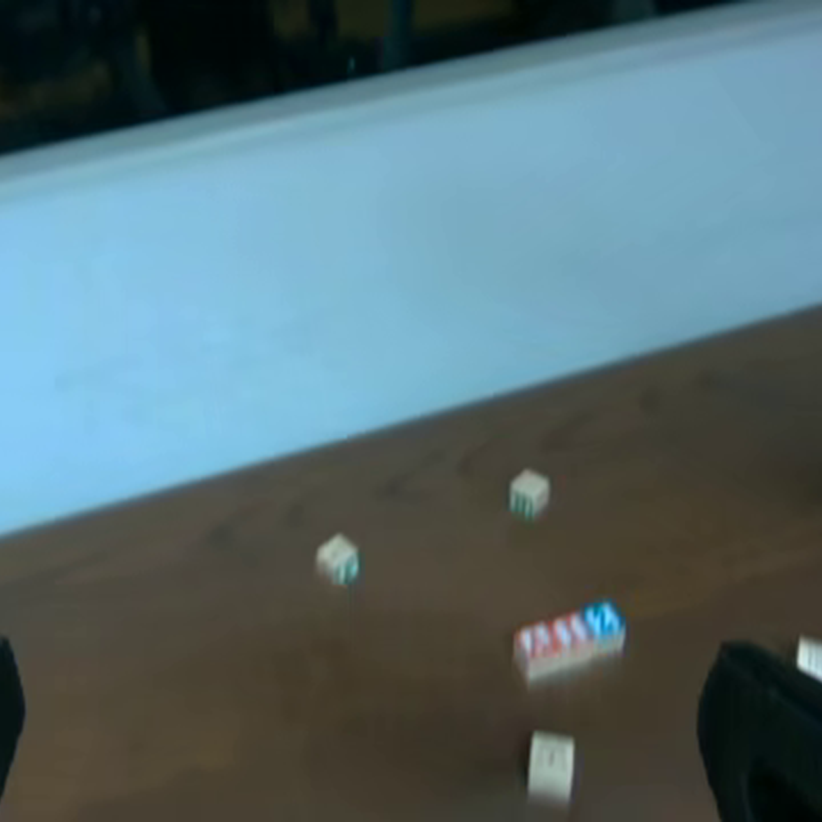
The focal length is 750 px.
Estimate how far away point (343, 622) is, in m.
0.703
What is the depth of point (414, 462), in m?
0.859
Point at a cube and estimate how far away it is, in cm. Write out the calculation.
Position in the image: (578, 638)
Edges: (517, 658), (621, 623)
Size in pixels = sqrt((621 - 517)^2 + (658 - 623)^2) = 110 px
Physical size ≈ 9.4 cm
Distance = focal length * physical size / size in pixels = 750 * 9.4 / 110 = 64.1 cm
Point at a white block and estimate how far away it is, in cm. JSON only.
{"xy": [820, 651], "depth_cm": 58.6}
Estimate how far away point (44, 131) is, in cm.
72.8
